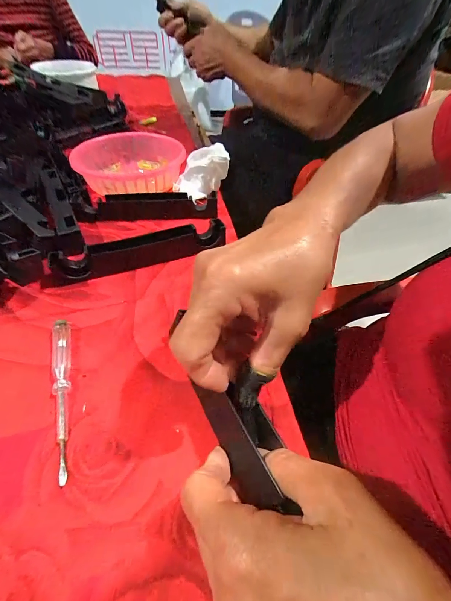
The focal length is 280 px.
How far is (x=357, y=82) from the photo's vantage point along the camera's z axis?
47.0cm

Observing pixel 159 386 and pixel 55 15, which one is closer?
pixel 159 386

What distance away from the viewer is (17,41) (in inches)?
35.11

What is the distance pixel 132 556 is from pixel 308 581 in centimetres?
11.3

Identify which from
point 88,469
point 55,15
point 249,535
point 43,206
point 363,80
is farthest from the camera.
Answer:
point 55,15

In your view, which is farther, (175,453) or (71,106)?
(71,106)

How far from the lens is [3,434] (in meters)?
0.20

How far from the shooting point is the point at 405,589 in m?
0.09

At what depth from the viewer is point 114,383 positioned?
0.23 metres

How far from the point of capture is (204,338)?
14.9cm

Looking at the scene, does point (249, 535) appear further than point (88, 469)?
No

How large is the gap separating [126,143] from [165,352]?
1.382 ft

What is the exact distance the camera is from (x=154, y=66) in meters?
1.83

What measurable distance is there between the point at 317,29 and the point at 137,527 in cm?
69.0

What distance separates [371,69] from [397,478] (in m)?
0.57

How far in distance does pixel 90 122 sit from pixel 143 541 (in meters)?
0.80

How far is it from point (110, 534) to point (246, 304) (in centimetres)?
16.0

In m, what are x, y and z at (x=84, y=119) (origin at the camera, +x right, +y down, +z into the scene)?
(-0.328, -0.423, 0.654)

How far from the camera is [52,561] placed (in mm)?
158

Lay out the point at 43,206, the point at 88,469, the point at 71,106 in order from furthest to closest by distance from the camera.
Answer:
the point at 71,106, the point at 43,206, the point at 88,469

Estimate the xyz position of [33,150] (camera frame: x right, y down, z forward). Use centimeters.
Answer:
(-30.3, -23.7, 44.3)

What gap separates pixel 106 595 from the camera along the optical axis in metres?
0.15

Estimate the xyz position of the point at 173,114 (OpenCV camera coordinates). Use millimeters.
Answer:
(-128, -457, 687)
